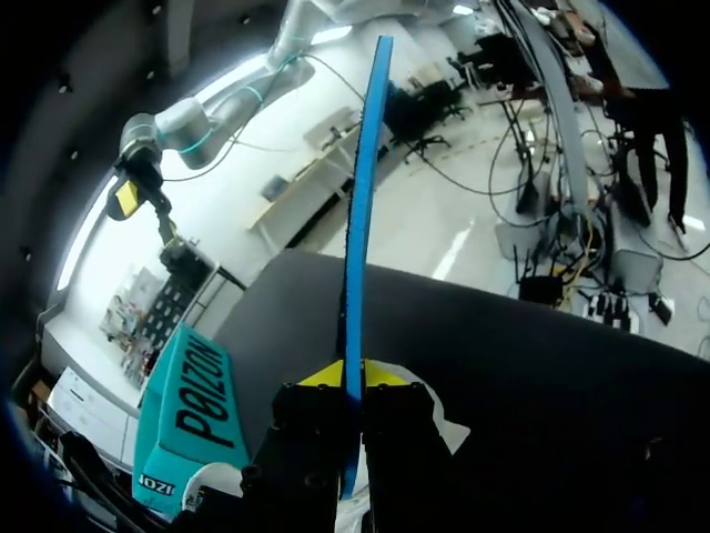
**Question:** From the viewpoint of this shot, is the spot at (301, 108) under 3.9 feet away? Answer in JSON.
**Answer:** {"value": false}

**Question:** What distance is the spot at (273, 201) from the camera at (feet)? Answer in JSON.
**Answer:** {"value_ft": 8.1}

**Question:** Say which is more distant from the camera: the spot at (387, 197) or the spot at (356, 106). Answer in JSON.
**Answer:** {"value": "spot at (356, 106)"}

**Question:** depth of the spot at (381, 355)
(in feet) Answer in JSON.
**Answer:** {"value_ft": 0.9}

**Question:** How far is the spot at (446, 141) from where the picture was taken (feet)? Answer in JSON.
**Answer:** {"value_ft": 7.9}

